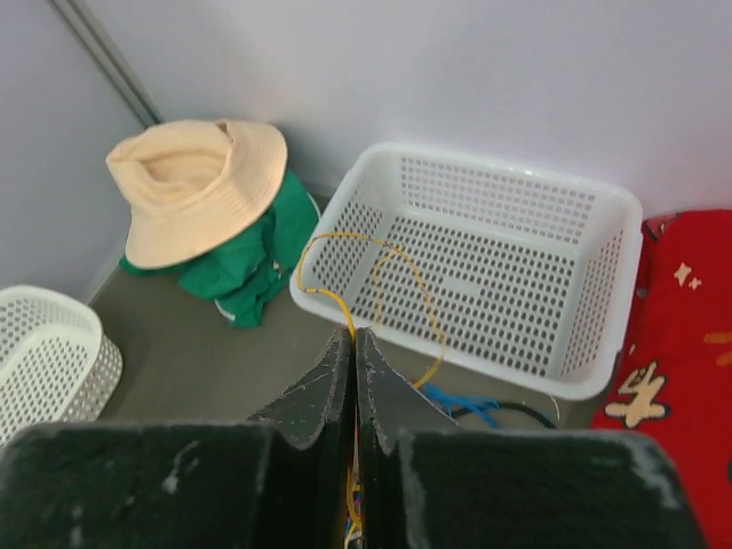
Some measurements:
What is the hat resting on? A crumpled green cloth.
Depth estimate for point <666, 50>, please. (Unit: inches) 15.0 inches
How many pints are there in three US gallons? There are 24 pints in three US gallons.
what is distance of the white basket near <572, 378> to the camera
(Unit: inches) 17.9 inches
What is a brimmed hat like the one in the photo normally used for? It is worn on the head to shade the face from the sun.
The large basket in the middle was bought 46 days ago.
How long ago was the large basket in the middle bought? 46 days ago.
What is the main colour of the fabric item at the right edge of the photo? It is mainly red.
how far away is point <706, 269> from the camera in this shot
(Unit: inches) 16.9 inches
